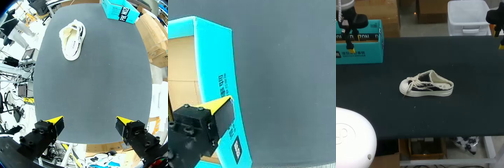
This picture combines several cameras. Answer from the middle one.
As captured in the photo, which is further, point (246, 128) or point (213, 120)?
point (246, 128)

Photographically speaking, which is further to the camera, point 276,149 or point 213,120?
point 276,149

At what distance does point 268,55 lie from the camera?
1.014 feet

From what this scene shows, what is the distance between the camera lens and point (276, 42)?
0.298 metres

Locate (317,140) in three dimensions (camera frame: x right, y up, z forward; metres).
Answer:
(0.152, -0.150, 0.341)

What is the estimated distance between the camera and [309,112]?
32.4cm

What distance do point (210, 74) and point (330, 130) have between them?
0.977 ft

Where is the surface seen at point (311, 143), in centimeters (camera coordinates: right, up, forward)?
(13.8, -15.7, 34.6)

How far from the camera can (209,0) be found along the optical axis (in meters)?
0.306

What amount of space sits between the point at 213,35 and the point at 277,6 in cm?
14.8

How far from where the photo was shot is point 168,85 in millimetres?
375

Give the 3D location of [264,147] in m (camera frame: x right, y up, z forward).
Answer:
(0.023, -0.166, 0.373)

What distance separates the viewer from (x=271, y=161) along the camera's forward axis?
384 millimetres

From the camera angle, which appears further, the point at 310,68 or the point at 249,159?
the point at 249,159

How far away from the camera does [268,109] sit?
1.117 ft

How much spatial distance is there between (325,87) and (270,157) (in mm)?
236

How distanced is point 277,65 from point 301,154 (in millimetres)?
247

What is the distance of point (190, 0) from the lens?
0.316m

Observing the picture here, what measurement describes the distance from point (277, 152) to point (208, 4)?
398 mm

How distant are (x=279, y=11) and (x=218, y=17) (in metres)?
0.137

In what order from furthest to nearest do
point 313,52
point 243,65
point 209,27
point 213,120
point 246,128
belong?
point 246,128 > point 243,65 > point 313,52 > point 209,27 > point 213,120

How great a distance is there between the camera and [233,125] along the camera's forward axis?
29.8cm

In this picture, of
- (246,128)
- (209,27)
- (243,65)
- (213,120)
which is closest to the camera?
(213,120)
